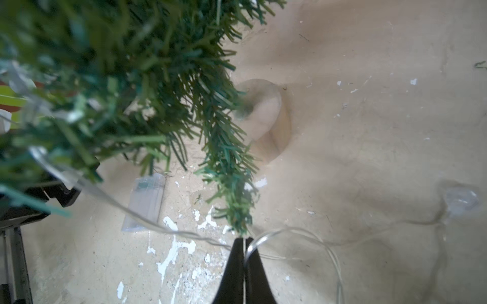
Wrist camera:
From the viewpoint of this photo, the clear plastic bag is 27.7 cm away.
